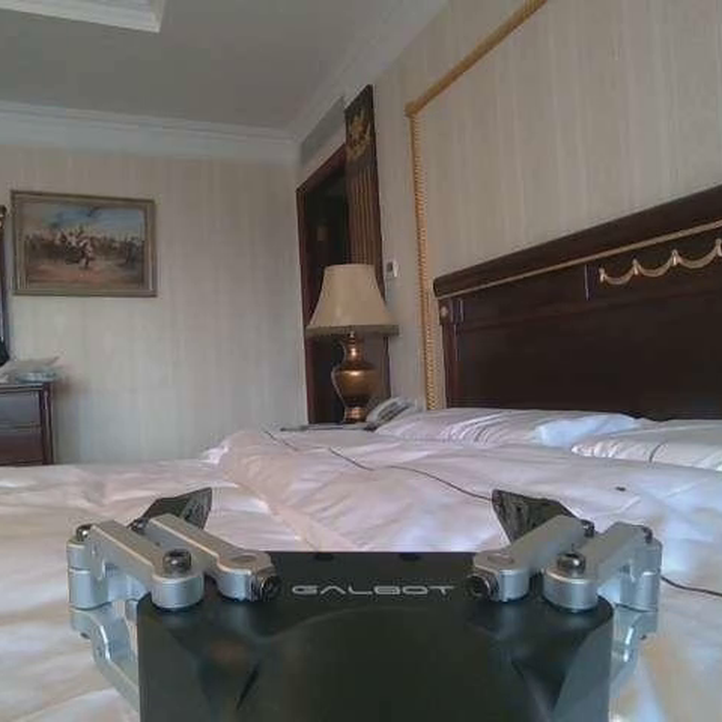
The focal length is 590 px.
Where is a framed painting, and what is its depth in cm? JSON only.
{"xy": [78, 244], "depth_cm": 354.7}
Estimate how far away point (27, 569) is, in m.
0.70
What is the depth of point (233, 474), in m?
1.31
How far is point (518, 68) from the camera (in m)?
1.97
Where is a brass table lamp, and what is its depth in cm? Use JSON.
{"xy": [352, 312], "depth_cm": 263.1}
